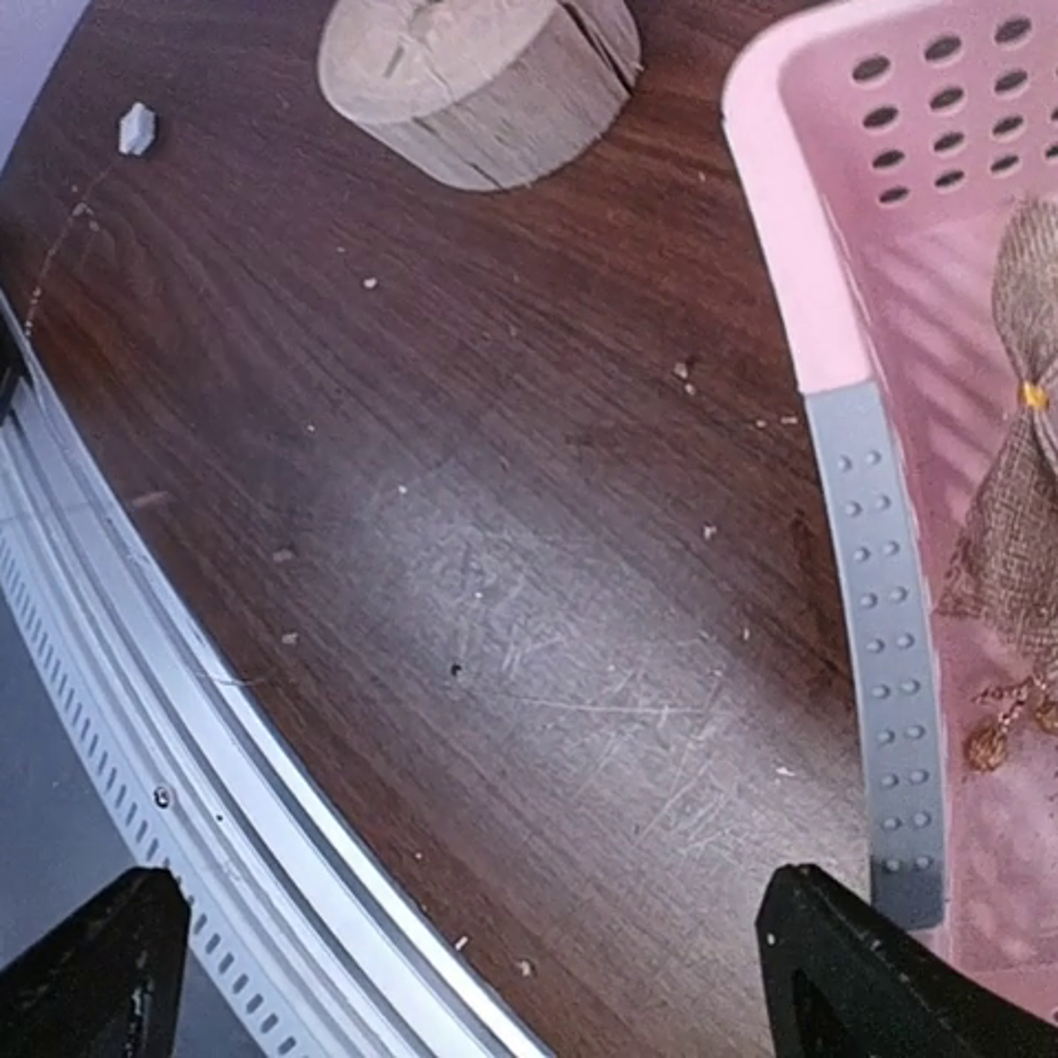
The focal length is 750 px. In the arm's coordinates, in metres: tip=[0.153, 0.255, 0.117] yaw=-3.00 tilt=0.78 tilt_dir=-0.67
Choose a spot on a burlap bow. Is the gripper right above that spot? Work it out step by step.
Burlap bow: pixel (1056, 331)
Going straight down, the gripper lands at: (706, 770)
Error right in the picture ≈ 0.099 m
Error up in the picture ≈ 0.100 m
Picture right, in the arm's axes = (cos(yaw), sin(yaw)) = (cos(-3.00), sin(-3.00)) = (-0.990, -0.141)
Picture up, in the arm's axes = (-sin(yaw), cos(yaw)) = (0.141, -0.990)
Move = error right · picture right + error up · picture up = 0.099 · (-0.990, -0.141) + 0.100 · (0.141, -0.990) = (-0.084, -0.113) m
New position = tip + move = (0.153, 0.255) + (-0.084, -0.113) = (0.069, 0.142) m
Distance to move = √((-0.084)² + (-0.113)²) = 0.141 m
Lined up (within 0.02 m)? 0.141 ≥ 0.02, so no
